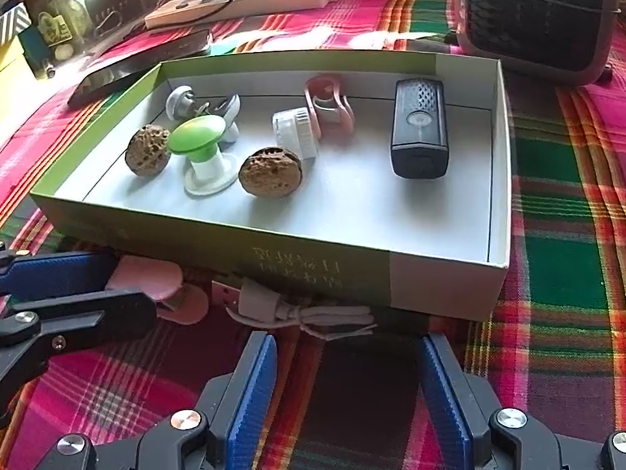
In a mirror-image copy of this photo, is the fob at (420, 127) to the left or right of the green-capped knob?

Left

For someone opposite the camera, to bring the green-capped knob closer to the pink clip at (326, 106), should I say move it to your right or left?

Left

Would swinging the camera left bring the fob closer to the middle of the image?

No

